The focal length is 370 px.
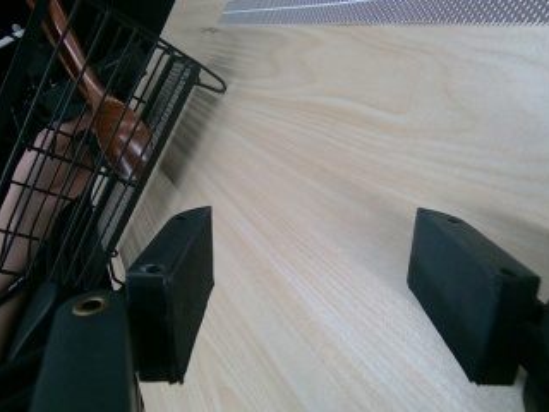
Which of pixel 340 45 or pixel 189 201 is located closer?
pixel 340 45

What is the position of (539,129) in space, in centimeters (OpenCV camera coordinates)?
(8.2, -2.4, 11.4)

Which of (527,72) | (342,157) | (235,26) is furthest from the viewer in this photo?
(235,26)

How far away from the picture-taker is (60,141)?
1.296 feet

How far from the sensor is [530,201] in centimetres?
11.0

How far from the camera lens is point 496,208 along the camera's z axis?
0.117m

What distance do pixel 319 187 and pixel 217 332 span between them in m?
0.101

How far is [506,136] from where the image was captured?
0.398 ft

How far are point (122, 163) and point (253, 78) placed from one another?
11.7 cm

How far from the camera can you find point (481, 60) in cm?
13.6

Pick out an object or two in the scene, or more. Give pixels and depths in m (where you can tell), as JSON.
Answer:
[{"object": "utensil", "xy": [114, 121], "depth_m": 0.289}, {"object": "basket", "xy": [74, 129]}]

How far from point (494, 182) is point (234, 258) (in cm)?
14.2

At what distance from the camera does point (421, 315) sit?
0.412 ft

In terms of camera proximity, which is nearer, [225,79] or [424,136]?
[424,136]

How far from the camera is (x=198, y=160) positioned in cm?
29.8

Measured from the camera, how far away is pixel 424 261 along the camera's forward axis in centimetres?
9.4

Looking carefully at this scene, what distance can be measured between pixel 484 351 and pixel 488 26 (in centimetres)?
12.4

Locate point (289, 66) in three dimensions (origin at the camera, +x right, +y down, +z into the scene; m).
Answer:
(0.009, -0.089, 0.237)
